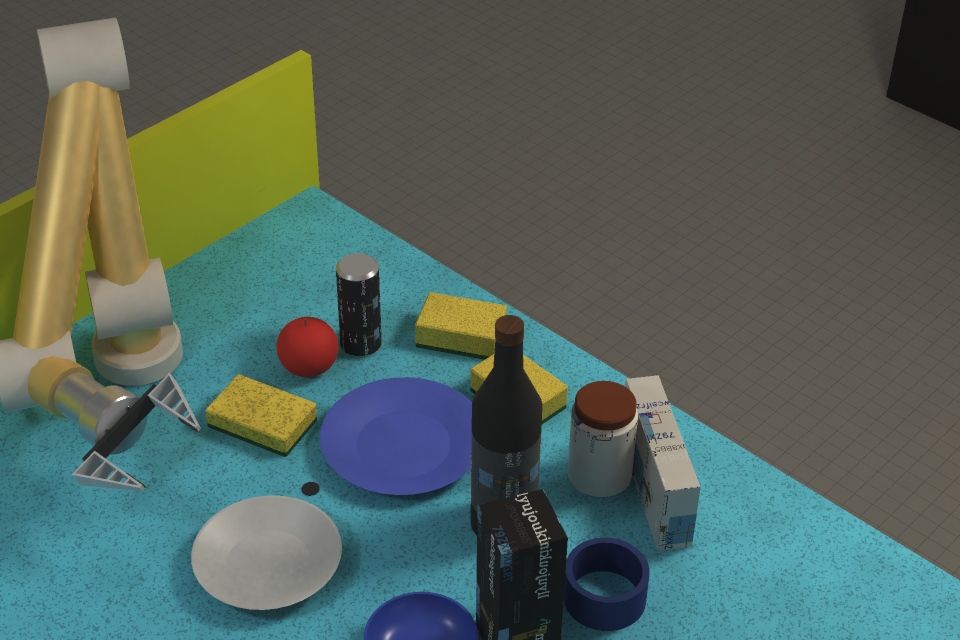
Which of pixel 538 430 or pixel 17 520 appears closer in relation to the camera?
pixel 538 430

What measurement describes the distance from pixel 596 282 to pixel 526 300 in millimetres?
162

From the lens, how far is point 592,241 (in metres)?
3.602

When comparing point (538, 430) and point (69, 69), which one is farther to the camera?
point (69, 69)

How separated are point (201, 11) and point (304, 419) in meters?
2.571

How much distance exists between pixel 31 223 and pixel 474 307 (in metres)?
0.559

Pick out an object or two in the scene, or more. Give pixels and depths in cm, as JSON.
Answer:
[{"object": "box", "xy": [663, 468], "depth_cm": 181.8}, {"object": "sponge", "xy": [458, 325], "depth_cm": 208.6}]

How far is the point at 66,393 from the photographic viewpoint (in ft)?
6.139

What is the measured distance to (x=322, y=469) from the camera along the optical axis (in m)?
1.949

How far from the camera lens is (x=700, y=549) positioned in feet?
6.107

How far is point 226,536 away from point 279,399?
208 mm

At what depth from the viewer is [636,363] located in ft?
10.845

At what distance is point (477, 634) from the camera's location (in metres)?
1.733

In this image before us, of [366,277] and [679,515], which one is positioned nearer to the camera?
[679,515]

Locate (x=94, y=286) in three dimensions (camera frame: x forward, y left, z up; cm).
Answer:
(198.2, 46.4, 4.0)

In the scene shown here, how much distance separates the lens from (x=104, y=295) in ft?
6.492

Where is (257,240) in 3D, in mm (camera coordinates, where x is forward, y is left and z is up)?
(2276, 308, 110)

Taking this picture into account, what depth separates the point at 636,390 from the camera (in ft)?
6.274
